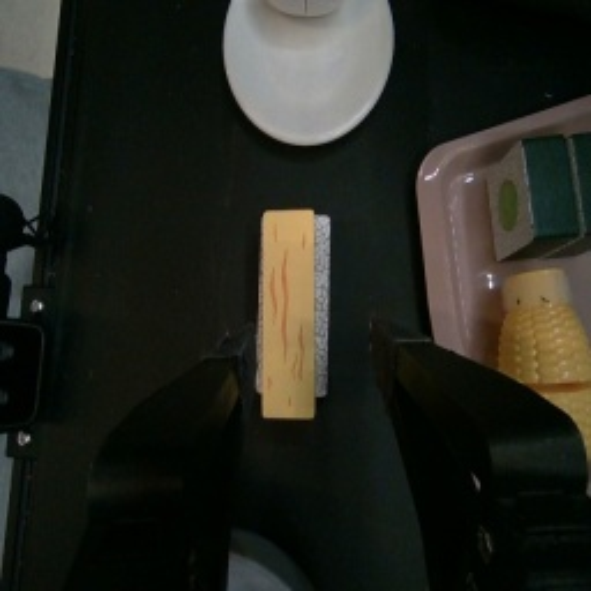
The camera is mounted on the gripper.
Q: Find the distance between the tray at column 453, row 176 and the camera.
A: 19.9 cm
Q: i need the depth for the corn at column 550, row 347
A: 15.9 cm
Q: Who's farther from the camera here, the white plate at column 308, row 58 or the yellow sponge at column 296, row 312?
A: the white plate
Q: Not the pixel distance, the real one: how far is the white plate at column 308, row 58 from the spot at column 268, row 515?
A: 20.4 cm
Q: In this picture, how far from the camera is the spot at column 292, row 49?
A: 22.3 cm
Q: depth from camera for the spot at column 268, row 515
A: 20.1 cm
